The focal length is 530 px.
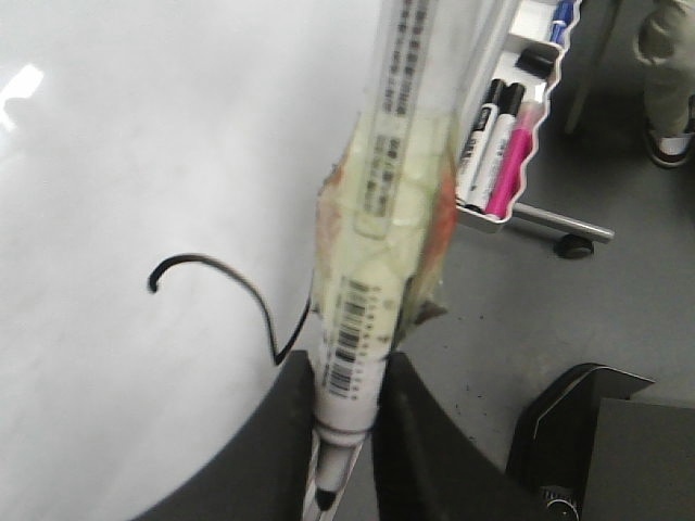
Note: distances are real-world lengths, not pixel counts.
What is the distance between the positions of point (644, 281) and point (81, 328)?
1.185 metres

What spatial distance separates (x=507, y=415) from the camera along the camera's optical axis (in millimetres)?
1032

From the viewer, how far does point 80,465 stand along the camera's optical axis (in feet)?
0.583

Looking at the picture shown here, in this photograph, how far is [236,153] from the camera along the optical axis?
8.39 inches

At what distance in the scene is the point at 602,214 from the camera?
1.186 m

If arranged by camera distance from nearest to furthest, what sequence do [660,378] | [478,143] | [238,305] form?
[238,305]
[478,143]
[660,378]

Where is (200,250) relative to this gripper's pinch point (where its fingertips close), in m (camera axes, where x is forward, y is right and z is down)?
(0.088, -0.056, -0.029)

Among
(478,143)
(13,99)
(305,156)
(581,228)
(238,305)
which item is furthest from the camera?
(581,228)

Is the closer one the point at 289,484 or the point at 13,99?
the point at 289,484

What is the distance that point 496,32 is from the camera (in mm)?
328

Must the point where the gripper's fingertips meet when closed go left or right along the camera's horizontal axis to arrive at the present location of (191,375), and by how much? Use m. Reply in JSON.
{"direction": "left", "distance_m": 0.059}

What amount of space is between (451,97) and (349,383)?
0.053m

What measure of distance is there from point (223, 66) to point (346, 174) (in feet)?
0.459

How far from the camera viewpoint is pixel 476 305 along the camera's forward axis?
3.688ft

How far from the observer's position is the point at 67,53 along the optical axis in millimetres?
173

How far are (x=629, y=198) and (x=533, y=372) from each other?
1.504ft

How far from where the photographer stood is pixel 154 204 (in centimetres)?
19.2

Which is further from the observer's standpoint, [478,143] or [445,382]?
[445,382]

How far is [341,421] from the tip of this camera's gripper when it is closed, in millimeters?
15

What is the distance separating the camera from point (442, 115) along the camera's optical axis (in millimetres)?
82

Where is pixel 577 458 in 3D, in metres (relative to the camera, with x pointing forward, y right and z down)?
(0.836, 0.354, 0.340)

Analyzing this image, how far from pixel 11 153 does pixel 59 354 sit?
6.4cm

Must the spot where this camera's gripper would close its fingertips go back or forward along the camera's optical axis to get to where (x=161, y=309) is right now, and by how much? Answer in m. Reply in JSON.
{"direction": "forward", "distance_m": 0.078}

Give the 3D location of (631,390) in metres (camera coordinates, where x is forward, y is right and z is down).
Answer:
(0.905, 0.474, 0.254)

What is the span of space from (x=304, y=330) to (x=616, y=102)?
128.8 cm

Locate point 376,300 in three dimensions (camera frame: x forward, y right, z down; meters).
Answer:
(0.092, 0.005, 0.011)

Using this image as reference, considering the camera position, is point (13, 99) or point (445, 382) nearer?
point (13, 99)
